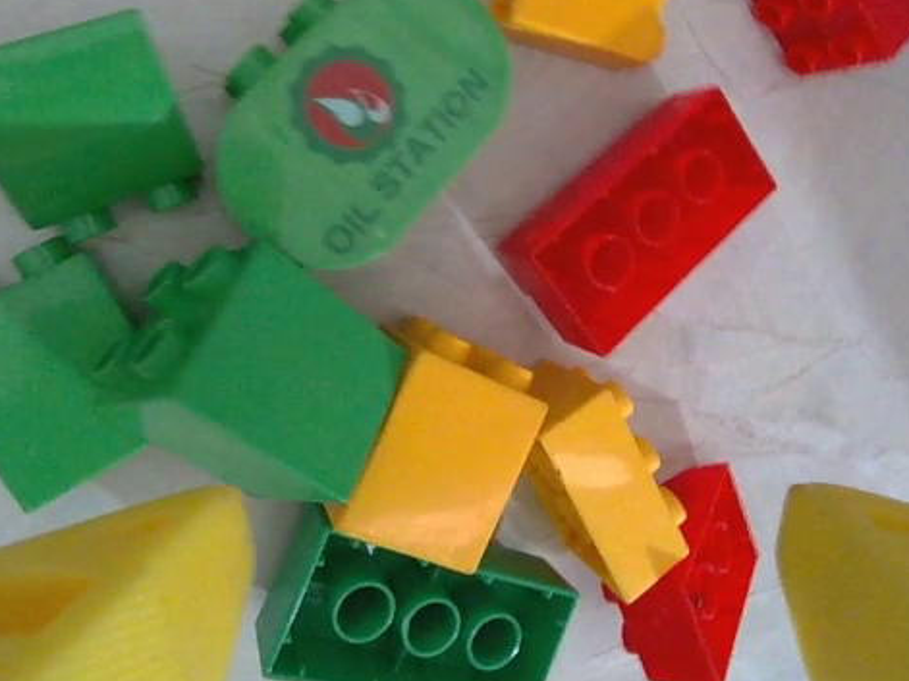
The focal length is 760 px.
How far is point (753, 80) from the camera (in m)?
0.21
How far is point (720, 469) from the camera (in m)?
0.21
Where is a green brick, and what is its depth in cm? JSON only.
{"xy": [10, 354], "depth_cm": 13.5}
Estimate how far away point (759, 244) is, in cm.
21.9
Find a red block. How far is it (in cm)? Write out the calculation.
Location: (606, 247)
Edges: (540, 308), (743, 133)
Apparent size = √((743 - 540)² + (308 - 133)²) = 268 px
Actual size ≈ 6.6 cm
Distance = focal length · actual size / apparent size = 760 · 6.6 / 268 = 18.7 cm
